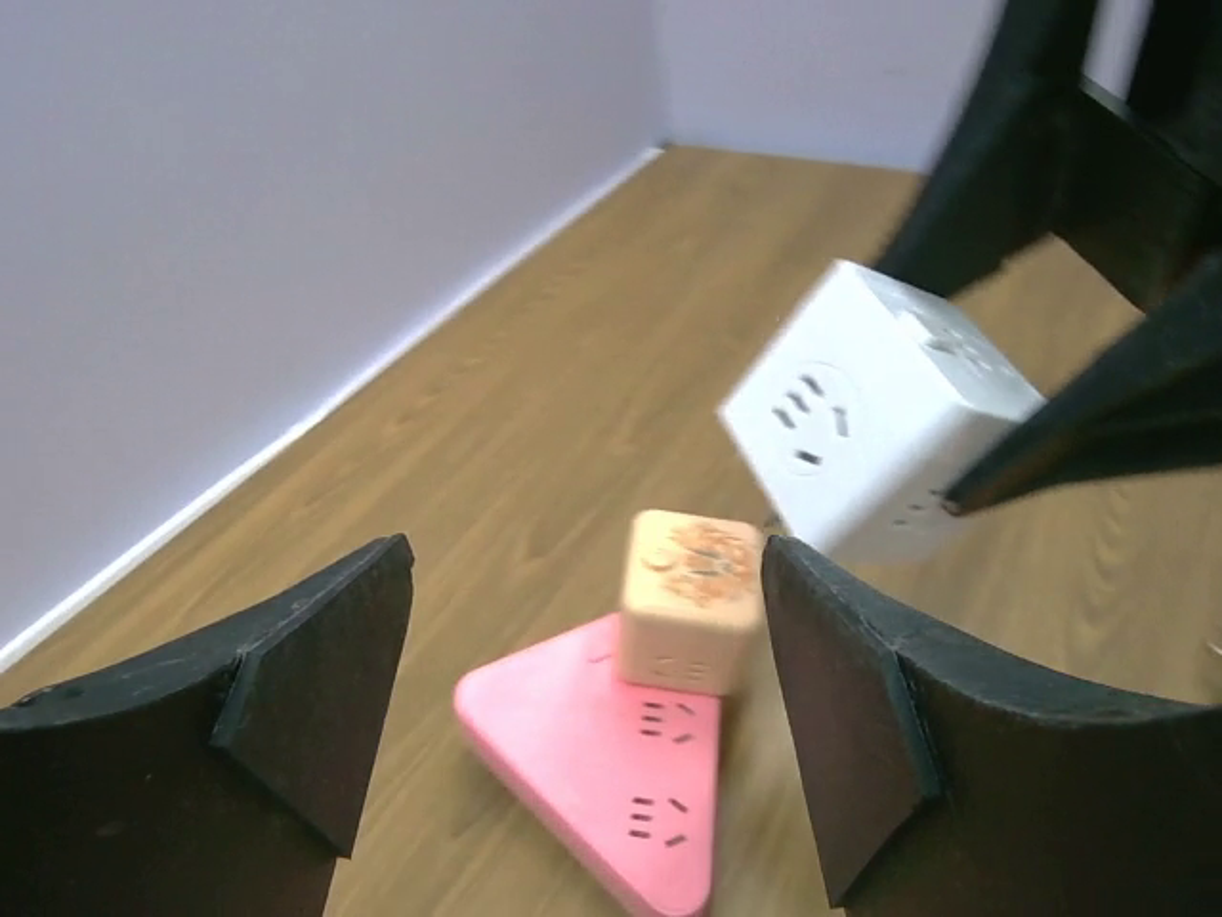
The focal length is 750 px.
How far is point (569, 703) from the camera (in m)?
0.32
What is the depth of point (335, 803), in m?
0.11
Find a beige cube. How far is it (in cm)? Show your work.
Pixel: (690, 600)
Edge pixels: (679, 688), (705, 518)
Size in pixels = √((705 − 679)² + (688 − 518)²) = 172 px
Real size ≈ 7.3 cm
Depth = focal length × real size / size in pixels = 750 × 7.3 / 172 = 31.8 cm
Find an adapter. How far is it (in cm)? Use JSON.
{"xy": [881, 390], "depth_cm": 18.4}
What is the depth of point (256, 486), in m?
0.53
